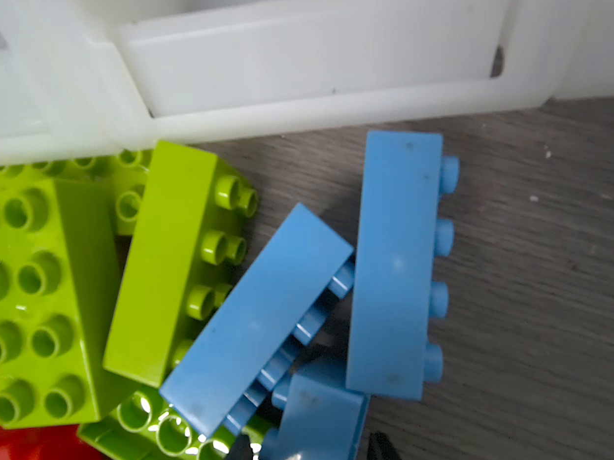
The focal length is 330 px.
Query: If this photo were rotated 180 degrees, which would then sit nearer the bottom edge, the lime brick @ <188, 245> or the light blue brick @ <310, 454>?
Result: The lime brick.
Query: Rotating the picture 90 degrees counterclockwise, which would sit farther left, the light blue brick @ <310, 454> or the lime brick @ <188, 245>?
Result: The lime brick.
Query: If the light blue brick @ <310, 454> got shoved away from the lime brick @ <188, 245>, would it move to the right from the camera's view?
Result: Yes.
Query: If the image were rotated 180 degrees, which side of the lime brick @ <188, 245> would the light blue brick @ <310, 454> be on, left or right?
Result: Left.
